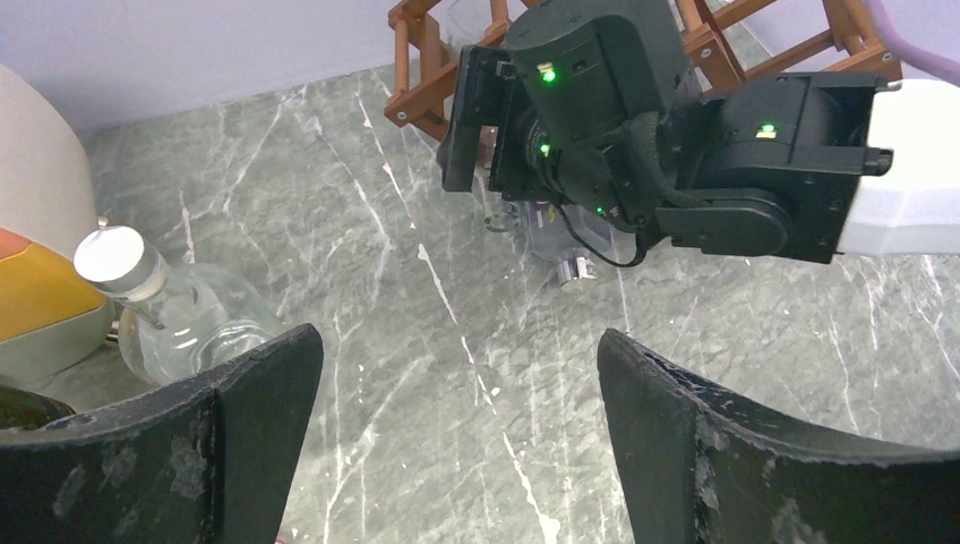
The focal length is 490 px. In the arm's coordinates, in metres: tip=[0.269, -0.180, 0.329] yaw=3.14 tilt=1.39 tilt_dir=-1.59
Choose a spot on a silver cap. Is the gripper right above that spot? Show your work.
Silver cap: at (574, 271)
Spot straight below the gripper: (432, 468)
Error right in the image ~ 0.116 m
Error up in the image ~ 0.156 m
Image right, in the arm's axes = (cos(yaw), sin(yaw)) = (cos(3.14), sin(3.14)) = (-1.000, 0.002)
Image up, in the arm's axes = (-sin(yaw), cos(yaw)) = (-0.002, -1.000)
Move = error right * image right + error up * image up = 0.116 * (-1.000, 0.002) + 0.156 * (-0.002, -1.000) = (-0.116, -0.156) m
New position = tip + move = (0.269, -0.180) + (-0.116, -0.156) = (0.153, -0.336) m
Length of the move = sqrt((-0.116)**2 + (-0.156)**2) = 0.194 m
Lined up (within 0.02 m)? 0.194 >= 0.02, so no
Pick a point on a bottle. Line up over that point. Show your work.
Bottle: at (198, 317)
Spot straight below the gripper: (432, 468)
Error right in the image ~ -0.159 m
Error up in the image ~ 0.069 m
Image right, in the arm's axes = (cos(yaw), sin(yaw)) = (cos(3.14), sin(3.14)) = (-1.000, 0.002)
Image up, in the arm's axes = (-sin(yaw), cos(yaw)) = (-0.002, -1.000)
Move = error right * image right + error up * image up = -0.159 * (-1.000, 0.002) + 0.069 * (-0.002, -1.000) = (0.159, -0.069) m
New position = tip + move = (0.269, -0.180) + (0.159, -0.069) = (0.428, -0.249) m
Length of the move = sqrt(0.159**2 + (-0.069)**2) = 0.173 m
Lined up before moving (within 0.02 m)? 0.173 >= 0.02, so no
